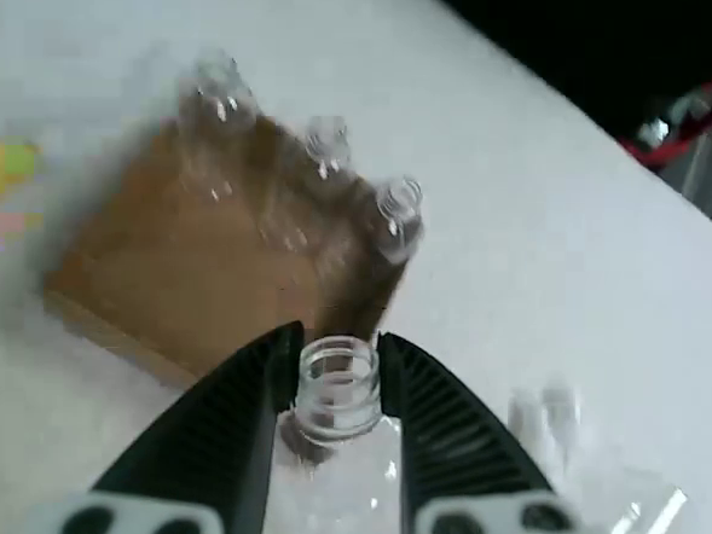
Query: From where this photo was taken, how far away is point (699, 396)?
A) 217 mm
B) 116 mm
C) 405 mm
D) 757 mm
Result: C
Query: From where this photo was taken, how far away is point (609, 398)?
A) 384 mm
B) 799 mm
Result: A
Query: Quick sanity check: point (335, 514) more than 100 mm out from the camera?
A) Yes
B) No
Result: A
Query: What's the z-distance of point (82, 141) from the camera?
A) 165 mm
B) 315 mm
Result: B
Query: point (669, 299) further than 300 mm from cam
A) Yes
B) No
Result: A
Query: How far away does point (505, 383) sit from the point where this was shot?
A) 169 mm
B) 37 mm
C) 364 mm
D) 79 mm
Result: C
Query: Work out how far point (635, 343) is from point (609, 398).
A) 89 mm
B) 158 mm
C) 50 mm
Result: C
